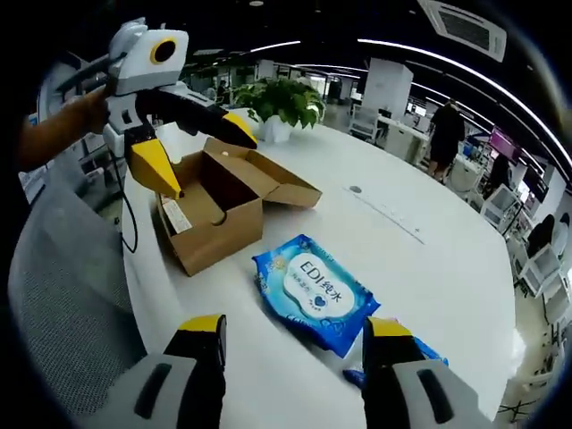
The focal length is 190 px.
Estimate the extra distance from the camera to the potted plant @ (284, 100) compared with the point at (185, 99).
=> By about 46.7 cm.
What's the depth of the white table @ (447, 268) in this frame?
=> I'd say 33.6 cm.
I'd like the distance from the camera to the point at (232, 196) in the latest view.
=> Somewhere near 36.3 cm.
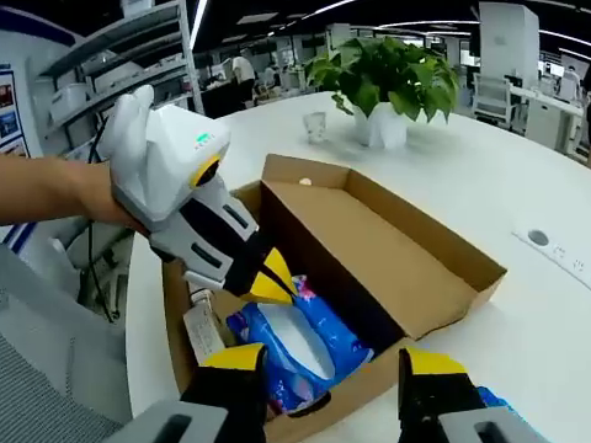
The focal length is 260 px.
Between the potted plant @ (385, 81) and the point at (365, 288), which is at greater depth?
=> It would be the potted plant @ (385, 81).
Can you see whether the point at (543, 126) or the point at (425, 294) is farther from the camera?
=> Probably the point at (543, 126).
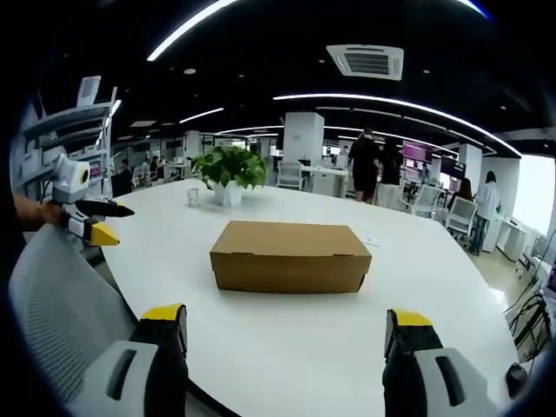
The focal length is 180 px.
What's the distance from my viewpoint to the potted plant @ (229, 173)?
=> Roughly 75.0 cm.
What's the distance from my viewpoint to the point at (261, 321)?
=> The depth is 27.5 cm.
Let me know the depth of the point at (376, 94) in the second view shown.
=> Close to 46.7 cm.
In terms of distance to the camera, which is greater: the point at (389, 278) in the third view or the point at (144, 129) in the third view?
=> I think the point at (144, 129) in the third view.
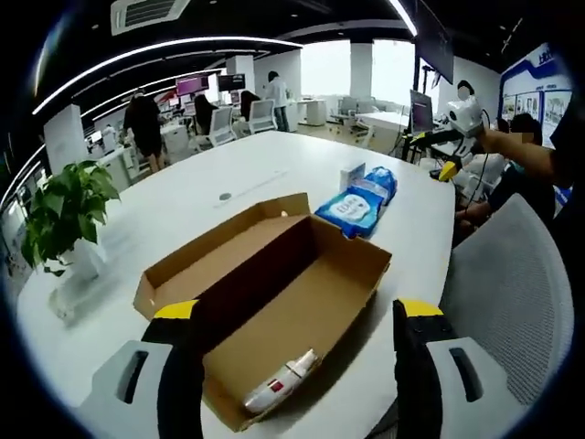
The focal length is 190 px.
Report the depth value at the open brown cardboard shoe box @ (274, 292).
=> Somewhere near 30.3 cm.
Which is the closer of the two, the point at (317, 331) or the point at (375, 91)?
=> The point at (317, 331), I think.
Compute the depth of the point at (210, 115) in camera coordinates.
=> Estimated at 215.0 cm.
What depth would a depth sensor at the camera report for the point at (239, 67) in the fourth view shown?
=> That's 479.7 cm.
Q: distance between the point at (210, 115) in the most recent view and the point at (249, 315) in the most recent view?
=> Straight line: 267.1 cm.
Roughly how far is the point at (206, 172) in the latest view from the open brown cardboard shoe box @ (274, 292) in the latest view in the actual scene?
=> Approximately 62.0 cm.
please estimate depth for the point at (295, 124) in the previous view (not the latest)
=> Approximately 522.9 cm.
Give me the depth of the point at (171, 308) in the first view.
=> The camera is 22.3 cm from the point at (171, 308) in the first view.
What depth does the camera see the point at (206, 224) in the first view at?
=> I'd estimate 24.0 cm.
